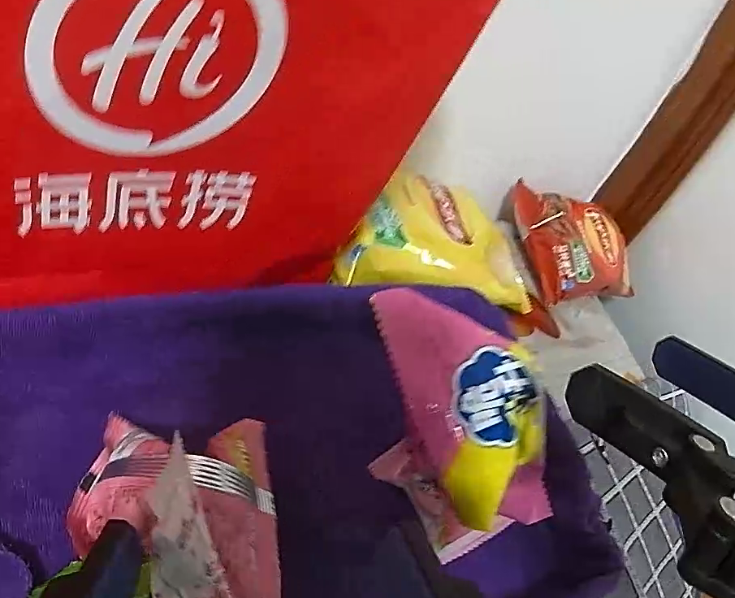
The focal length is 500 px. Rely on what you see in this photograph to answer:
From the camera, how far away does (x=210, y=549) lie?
4.66 inches

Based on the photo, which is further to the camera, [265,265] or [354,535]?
[265,265]

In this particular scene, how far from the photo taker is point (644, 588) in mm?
282

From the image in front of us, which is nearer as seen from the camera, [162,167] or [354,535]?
[162,167]

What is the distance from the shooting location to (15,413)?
17.5 cm

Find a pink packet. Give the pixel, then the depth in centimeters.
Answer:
[227,481], 14.7 centimeters

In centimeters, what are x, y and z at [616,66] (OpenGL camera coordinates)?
(26.0, 24.4, -42.3)

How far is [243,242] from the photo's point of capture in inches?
8.63

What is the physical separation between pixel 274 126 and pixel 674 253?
0.569 metres

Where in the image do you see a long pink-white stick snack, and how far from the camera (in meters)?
[195, 595], 0.116 meters

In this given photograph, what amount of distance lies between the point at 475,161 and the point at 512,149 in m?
0.046

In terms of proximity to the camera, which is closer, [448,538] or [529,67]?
[448,538]

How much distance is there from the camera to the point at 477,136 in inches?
16.63

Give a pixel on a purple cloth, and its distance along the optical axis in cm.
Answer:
[313, 375], 26.2 cm

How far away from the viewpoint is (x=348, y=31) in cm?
15.8

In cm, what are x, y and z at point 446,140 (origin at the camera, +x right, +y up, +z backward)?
(7.0, 13.5, -40.8)

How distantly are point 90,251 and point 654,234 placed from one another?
0.633m

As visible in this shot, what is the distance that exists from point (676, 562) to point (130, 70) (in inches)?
18.65

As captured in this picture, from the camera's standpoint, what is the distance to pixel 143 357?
0.715 ft

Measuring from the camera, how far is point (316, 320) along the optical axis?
10.57 inches
